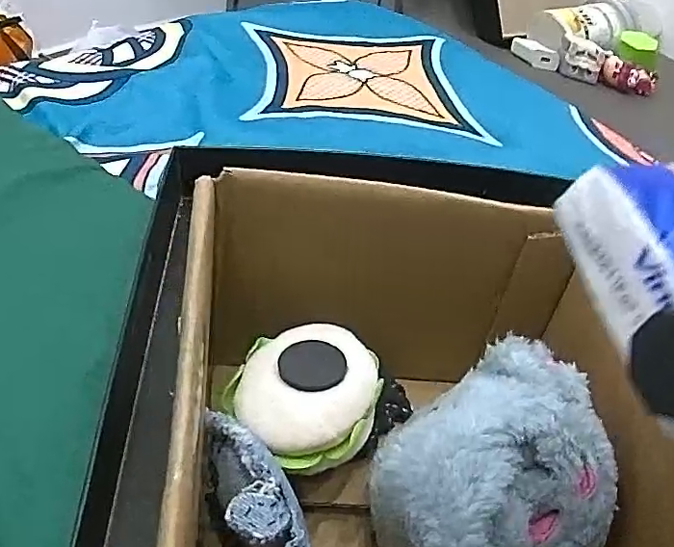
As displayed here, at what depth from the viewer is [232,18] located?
2.155 ft

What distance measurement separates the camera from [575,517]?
0.205 meters

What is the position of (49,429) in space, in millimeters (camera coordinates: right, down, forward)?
(-121, 65, 282)

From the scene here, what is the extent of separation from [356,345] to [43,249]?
0.208 m

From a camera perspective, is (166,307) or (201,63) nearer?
(166,307)

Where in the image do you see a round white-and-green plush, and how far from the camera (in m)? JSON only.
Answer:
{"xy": [311, 397], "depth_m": 0.236}

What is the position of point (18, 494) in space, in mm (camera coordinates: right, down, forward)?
(-125, 86, 255)

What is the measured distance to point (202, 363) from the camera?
0.197 m

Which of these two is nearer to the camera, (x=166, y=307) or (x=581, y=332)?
(x=581, y=332)

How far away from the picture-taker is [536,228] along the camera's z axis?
27.3 cm

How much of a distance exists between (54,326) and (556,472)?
241 millimetres

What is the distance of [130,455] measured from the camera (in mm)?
265

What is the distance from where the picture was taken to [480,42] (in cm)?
80.4

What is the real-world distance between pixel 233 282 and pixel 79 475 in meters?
0.100

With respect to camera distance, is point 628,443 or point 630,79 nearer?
point 628,443

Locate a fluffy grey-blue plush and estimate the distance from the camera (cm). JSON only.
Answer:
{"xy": [499, 498], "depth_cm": 20.4}

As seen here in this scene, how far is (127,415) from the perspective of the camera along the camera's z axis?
27.6 cm

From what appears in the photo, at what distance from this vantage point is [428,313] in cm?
29.2

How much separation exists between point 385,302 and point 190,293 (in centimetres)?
10.6
